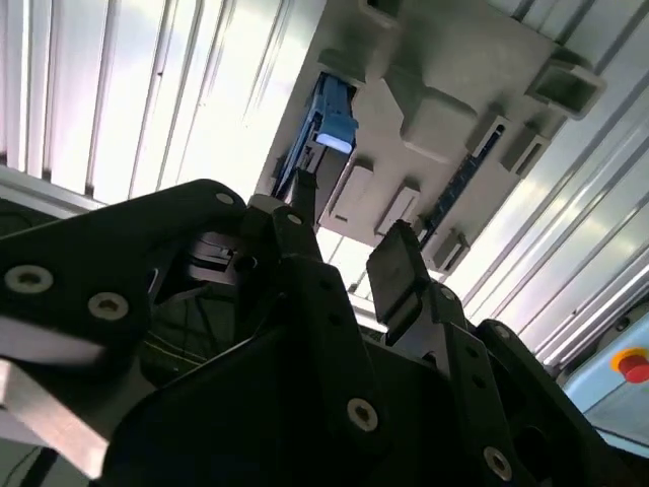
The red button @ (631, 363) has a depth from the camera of forty-one centimetres.
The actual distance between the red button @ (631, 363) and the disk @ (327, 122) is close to forty-two centimetres.
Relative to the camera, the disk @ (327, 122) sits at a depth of eighteen centimetres.
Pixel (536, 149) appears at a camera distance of thirty-two centimetres.
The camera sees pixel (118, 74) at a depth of thirty-three centimetres.
